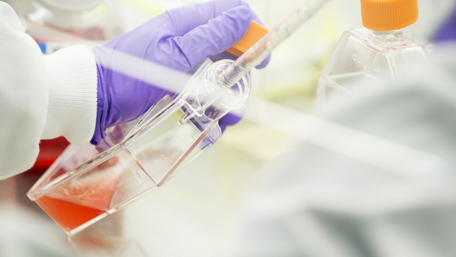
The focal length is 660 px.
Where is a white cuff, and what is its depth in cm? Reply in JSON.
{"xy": [71, 94], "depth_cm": 40.6}
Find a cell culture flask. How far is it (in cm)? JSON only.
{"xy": [138, 152], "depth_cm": 41.6}
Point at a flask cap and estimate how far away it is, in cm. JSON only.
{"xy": [248, 39], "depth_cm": 42.1}
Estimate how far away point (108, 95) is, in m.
0.42
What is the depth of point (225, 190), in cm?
47.6
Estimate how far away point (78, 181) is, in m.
0.43
